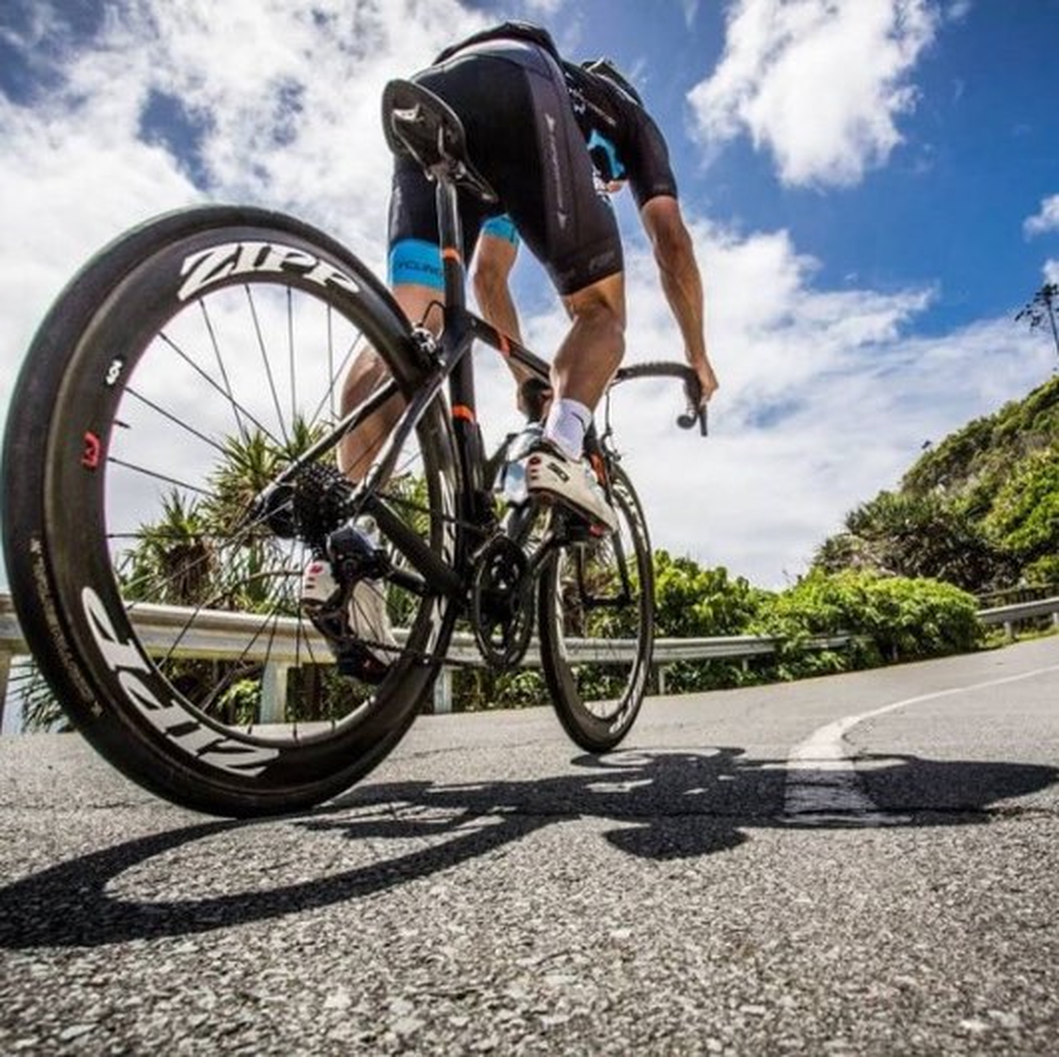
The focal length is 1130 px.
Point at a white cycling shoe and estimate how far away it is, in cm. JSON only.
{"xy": [357, 616], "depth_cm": 177.9}
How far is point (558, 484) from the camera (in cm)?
203.6
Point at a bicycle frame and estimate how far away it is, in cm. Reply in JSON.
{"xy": [464, 421], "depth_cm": 201.5}
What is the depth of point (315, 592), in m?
1.696
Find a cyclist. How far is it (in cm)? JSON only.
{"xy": [554, 221], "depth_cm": 206.5}
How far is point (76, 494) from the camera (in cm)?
136.1
